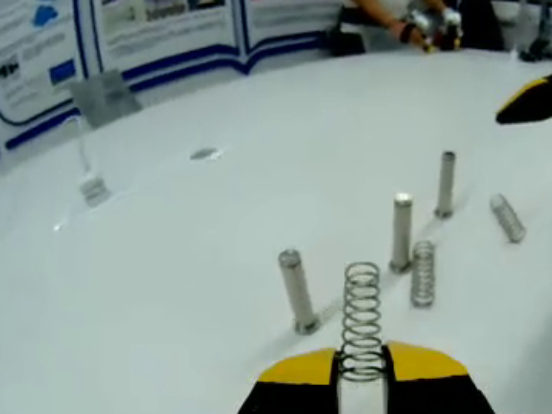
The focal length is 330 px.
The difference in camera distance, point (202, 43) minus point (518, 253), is 70.6 in.
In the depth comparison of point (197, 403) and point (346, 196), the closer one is point (197, 403).
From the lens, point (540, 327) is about 5.5 in away.
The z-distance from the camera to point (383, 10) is 45.3 in.
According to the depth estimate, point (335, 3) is 91.2 in from the camera.
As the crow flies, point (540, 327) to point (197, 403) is 8.3 in.
